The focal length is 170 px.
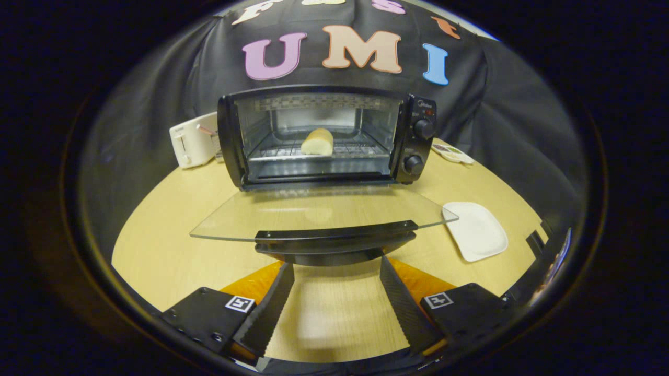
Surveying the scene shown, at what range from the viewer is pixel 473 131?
73.8 centimetres

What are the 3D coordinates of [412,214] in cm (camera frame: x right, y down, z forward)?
(12.9, 4.0, 27.6)

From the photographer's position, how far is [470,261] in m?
0.177

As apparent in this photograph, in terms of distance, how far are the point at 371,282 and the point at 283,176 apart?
22.4 centimetres

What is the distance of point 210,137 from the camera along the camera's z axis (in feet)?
1.163

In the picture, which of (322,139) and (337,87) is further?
(322,139)

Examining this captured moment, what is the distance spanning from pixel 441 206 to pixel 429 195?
0.045 metres

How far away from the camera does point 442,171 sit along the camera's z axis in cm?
43.6

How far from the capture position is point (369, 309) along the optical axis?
5.57 inches

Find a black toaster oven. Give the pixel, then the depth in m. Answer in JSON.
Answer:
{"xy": [324, 136], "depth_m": 0.256}

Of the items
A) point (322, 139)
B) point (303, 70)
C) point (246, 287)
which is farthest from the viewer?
point (303, 70)

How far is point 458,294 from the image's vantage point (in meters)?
0.062

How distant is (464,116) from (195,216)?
48.51 inches

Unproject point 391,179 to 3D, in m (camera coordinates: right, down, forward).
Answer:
(0.099, -0.033, 0.303)

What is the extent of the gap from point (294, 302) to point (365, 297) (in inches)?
3.07

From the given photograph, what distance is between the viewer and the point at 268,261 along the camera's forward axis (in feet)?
0.616

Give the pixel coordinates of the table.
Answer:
(157, 235)

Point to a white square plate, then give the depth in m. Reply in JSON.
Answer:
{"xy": [476, 231], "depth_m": 0.226}

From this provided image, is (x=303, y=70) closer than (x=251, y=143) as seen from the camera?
No

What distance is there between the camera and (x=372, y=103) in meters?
0.233

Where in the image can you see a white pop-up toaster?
(192, 140)
